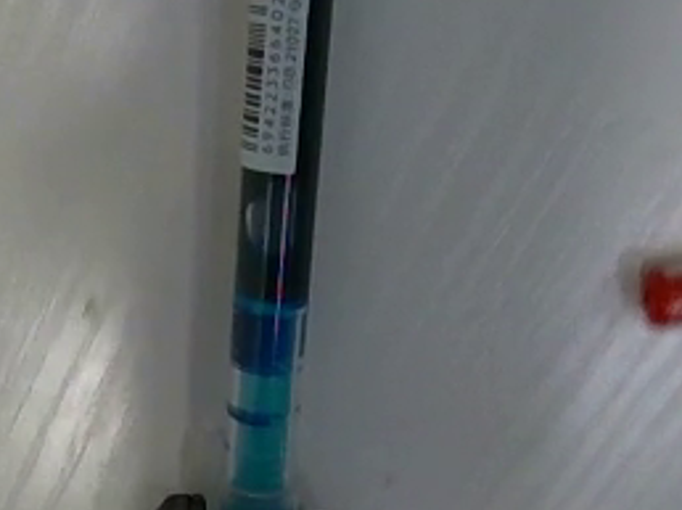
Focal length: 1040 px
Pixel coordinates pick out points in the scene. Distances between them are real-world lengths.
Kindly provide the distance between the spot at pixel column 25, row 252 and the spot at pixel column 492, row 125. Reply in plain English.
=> They're about 63 millimeters apart.
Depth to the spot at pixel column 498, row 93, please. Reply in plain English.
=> The camera is 135 millimeters from the spot at pixel column 498, row 93.
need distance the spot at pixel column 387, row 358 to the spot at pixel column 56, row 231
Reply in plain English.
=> My estimate is 47 millimeters.
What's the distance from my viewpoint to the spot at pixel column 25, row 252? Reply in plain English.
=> I'd say 138 millimeters.
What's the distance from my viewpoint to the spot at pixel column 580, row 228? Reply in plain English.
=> I'd say 140 millimeters.
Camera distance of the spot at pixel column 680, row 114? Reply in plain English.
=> The spot at pixel column 680, row 114 sits about 137 millimeters away.
